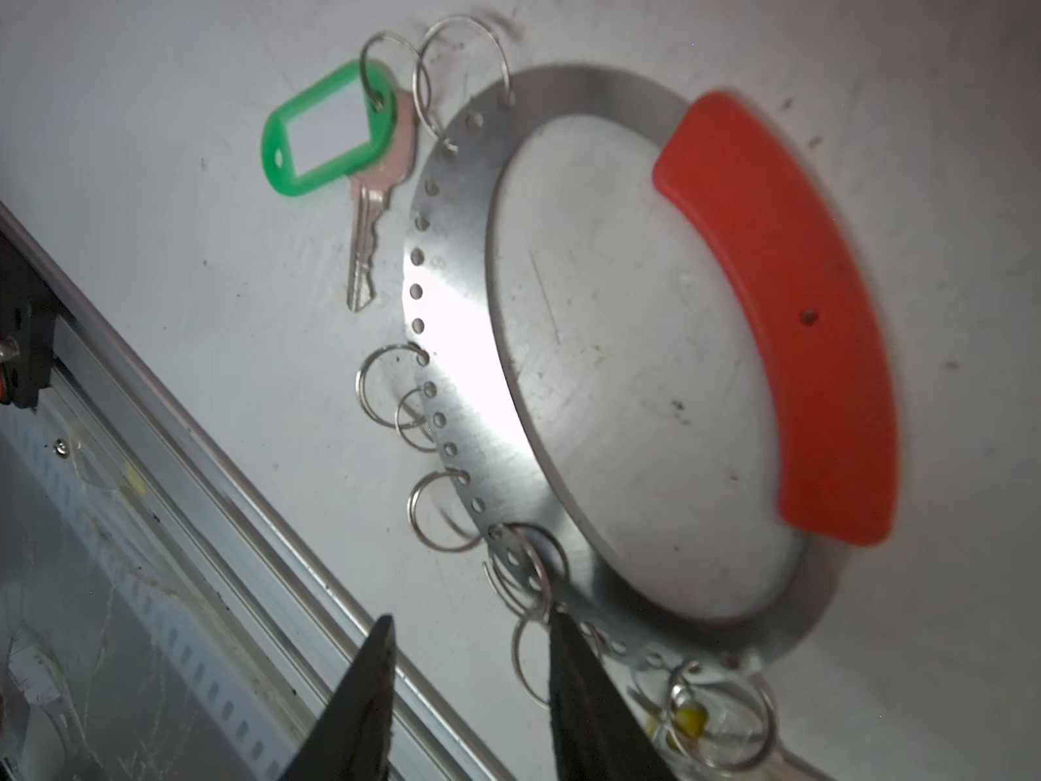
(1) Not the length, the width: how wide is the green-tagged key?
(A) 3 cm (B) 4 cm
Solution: A
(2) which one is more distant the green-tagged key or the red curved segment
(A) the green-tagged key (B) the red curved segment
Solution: A
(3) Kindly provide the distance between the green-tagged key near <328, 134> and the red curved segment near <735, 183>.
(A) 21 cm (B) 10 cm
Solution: B
